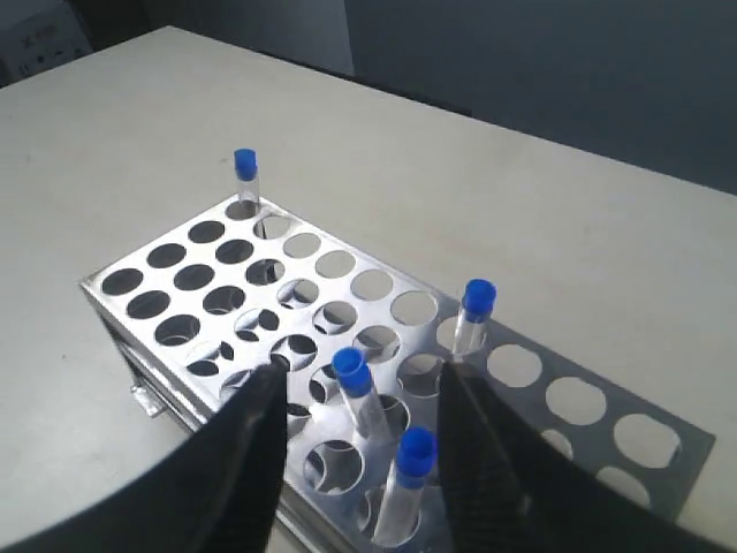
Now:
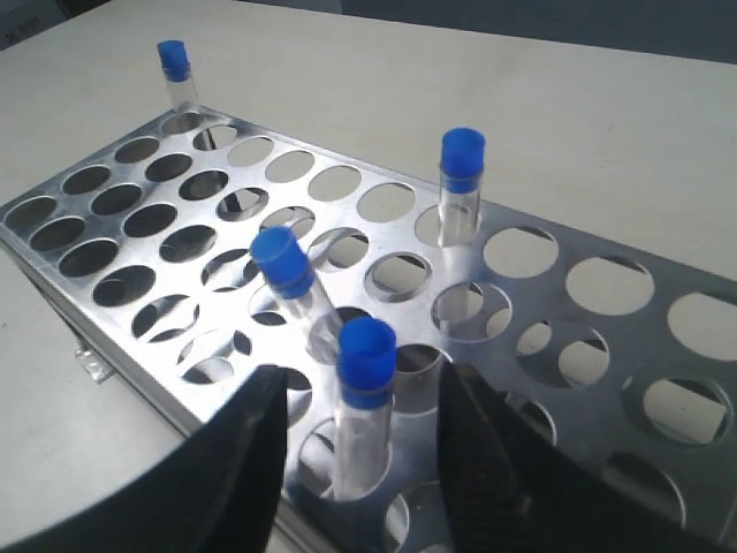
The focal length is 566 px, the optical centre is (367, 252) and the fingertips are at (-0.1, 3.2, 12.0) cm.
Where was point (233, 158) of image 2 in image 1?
[287, 249]
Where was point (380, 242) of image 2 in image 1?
[409, 343]
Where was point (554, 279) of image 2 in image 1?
[538, 391]
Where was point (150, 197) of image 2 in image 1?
[221, 278]
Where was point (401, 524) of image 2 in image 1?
out of view
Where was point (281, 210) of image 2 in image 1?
[330, 303]
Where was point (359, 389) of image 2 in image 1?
[408, 476]
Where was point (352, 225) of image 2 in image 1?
[387, 325]
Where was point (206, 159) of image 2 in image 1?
[265, 247]
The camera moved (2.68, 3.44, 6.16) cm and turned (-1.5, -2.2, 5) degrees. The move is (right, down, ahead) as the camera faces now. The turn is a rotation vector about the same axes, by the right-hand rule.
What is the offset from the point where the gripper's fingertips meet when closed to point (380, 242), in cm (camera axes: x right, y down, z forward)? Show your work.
Same point in image 1: (409, 343)
Lens distortion: small
Without the rotation = (409, 343) rotated by (1.5, 2.2, -5) degrees = (438, 323)
Shift in y = 323 - 242 = 81 px
Pixels from centre = 323 - 252 = 71 px
Depth = (focal length * move down - pixels from centre * move ahead) / shift = (566 * 3.44 - 71 * 6.16) / 81 = (1947.04 - 437.36) / 81 = 1509.68 / 81 = 18.6 cm
Right of the camera = (x - centre x) * depth / focal length = (380 - 367) * 18.6 / 566 = 0.4 cm
Down from the camera = (y - centre y) * depth / focal length = (242 - 252) * 18.6 / 566 = -0.3 cm
Offset = (right, down, depth) - fingertips = (0.4, -0.3, 18.6) - (-0.1, 3.2, 12.0) = (0.5, -3.5, 6.6) cm
Between the fingers? no
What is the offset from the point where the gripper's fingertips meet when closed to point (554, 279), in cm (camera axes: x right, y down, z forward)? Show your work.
Same point in image 1: (538, 391)
Lens distortion: small
Without the rotation = (538, 391) rotated by (1.5, 2.2, -5) degrees = (572, 361)
Shift in y = 361 - 279 = 82 px
Pixels from centre = 361 - 252 = 109 px
Depth = (focal length * move down - pixels from centre * move ahead) / shift = (566 * 3.44 - 109 * 6.16) / 82 = (1947.04 - 671.44) / 82 = 1275.6 / 82 = 15.6 cm
Right of the camera = (x - centre x) * depth / focal length = (554 - 367) * 15.6 / 566 = 5.2 cm
Down from the camera = (y - centre y) * depth / focal length = (279 - 252) * 15.6 / 566 = 0.7 cm
Offset = (right, down, depth) - fingertips = (5.2, 0.7, 15.6) - (-0.1, 3.2, 12.0) = (5.3, -2.5, 3.6) cm
Between the fingers? no
